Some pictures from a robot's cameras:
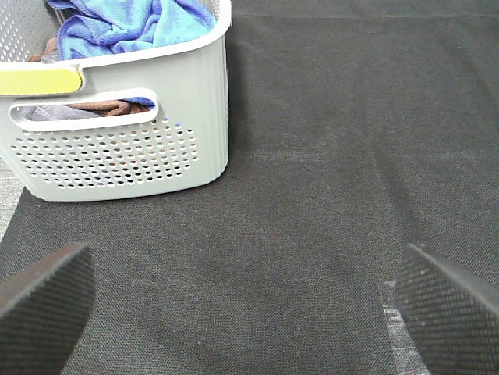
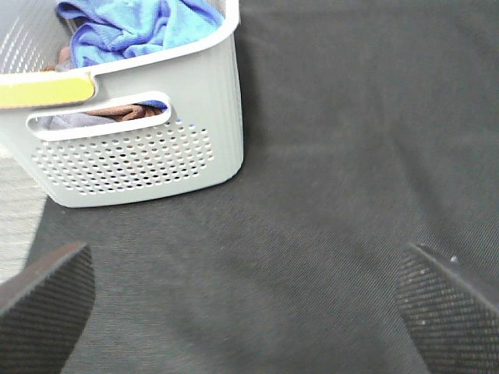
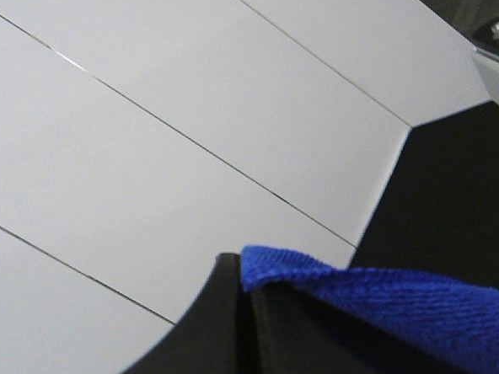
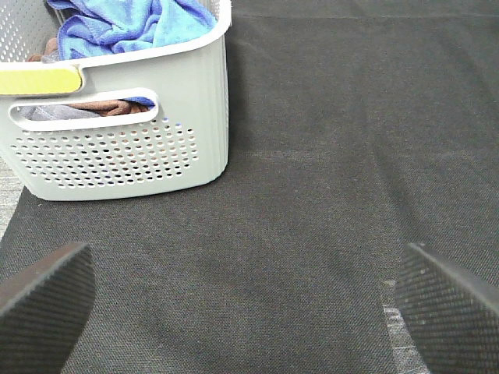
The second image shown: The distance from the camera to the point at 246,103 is 54.1 cm.
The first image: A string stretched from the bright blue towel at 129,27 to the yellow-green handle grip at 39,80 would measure 24.9 cm.
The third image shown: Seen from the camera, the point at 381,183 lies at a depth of 124.2 cm.
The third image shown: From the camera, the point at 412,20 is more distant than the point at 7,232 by 41.3 cm.
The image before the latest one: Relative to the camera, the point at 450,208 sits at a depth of 93.3 cm.
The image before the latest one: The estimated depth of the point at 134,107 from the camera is 103.1 cm.
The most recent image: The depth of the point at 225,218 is 42.4 cm.
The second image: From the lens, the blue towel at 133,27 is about 51.3 cm away.
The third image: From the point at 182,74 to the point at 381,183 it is 65.4 cm.
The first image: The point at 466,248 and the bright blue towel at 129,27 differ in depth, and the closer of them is the point at 466,248.
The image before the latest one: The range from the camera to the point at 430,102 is 130.9 cm.
